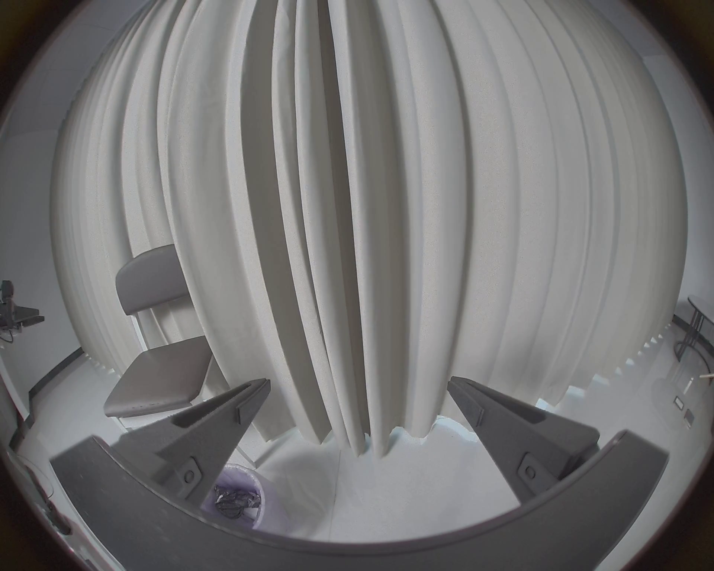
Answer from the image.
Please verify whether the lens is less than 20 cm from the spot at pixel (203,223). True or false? false
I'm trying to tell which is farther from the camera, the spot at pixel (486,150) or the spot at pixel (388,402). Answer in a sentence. Seen from the camera, of the spot at pixel (486,150) and the spot at pixel (388,402) the further one is the spot at pixel (388,402).
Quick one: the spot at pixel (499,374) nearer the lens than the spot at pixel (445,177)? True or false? false
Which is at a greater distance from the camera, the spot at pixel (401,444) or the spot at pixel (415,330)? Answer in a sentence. Depth comparison of the spot at pixel (401,444) and the spot at pixel (415,330): the farther is the spot at pixel (401,444).
